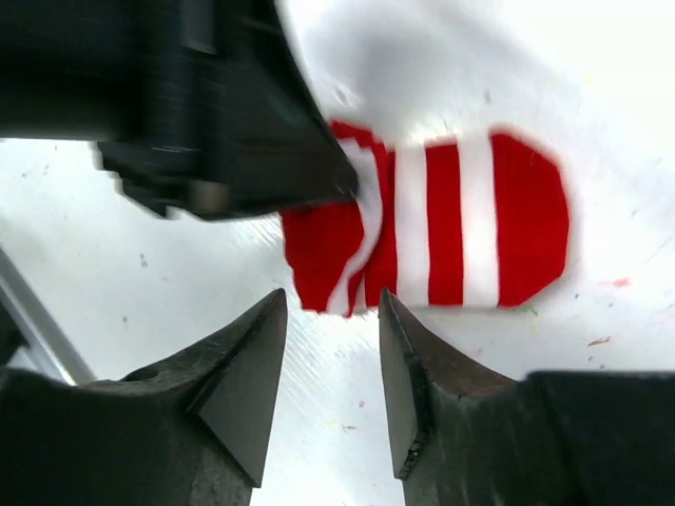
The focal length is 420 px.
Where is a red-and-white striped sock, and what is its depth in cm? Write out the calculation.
Location: (458, 221)
Opposite edges: (282, 216), (567, 227)
Span in pixels = sqrt((567 - 282)^2 + (227 - 216)^2) = 285 px
Real span ≈ 13.9 cm
Depth = focal length * real span / span in pixels = 420 * 13.9 / 285 = 20.5 cm
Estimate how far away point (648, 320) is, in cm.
17.0
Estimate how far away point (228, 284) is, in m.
0.241
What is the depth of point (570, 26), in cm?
18.5
